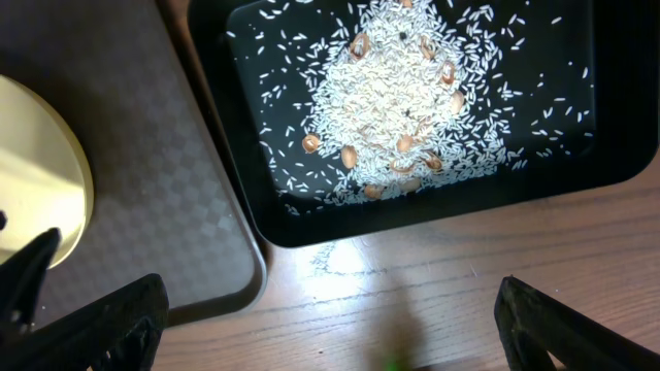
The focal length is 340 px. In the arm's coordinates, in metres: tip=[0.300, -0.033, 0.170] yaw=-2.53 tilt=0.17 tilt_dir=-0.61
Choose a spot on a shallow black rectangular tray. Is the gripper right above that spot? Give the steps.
Shallow black rectangular tray: at (613, 37)
Where the gripper would land: (341, 168)
Gap right in the picture: about 0.175 m
Gap up in the picture: about 0.096 m
Picture right, in the arm's axes = (cos(yaw), sin(yaw)) = (cos(-2.53), sin(-2.53)) = (-0.819, -0.574)
Picture up, in the arm's axes = (-sin(yaw), cos(yaw)) = (0.574, -0.819)
Move = gap right * picture right + gap up * picture up = 0.175 * (-0.819, -0.574) + 0.096 * (0.574, -0.819) = (-0.088, -0.179) m
Goal = tip + move = (0.300, -0.033) + (-0.088, -0.179) = (0.212, -0.212) m
Distance to move = sqrt((-0.088)^2 + (-0.179)^2) = 0.199 m
Lined up (within 0.02 m)? 0.199 >= 0.02, so no
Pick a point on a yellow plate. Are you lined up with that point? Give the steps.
Yellow plate: at (46, 191)
Where the gripper would land: (341, 168)
Gap right in the picture: about -0.264 m
Gap up in the picture: about -0.028 m
Picture right, in the arm's axes = (cos(yaw), sin(yaw)) = (cos(-2.53), sin(-2.53)) = (-0.819, -0.574)
Picture up, in the arm's axes = (-sin(yaw), cos(yaw)) = (0.574, -0.819)
Move = gap right * picture right + gap up * picture up = -0.264 * (-0.819, -0.574) + (-0.028) * (0.574, -0.819) = (0.200, 0.174) m
Goal = tip + move = (0.300, -0.033) + (0.200, 0.174) = (0.500, 0.141) m
Distance to move = sqrt(0.200^2 + 0.174^2) = 0.265 m
Lined up (within 0.02 m)? 0.265 >= 0.02, so no
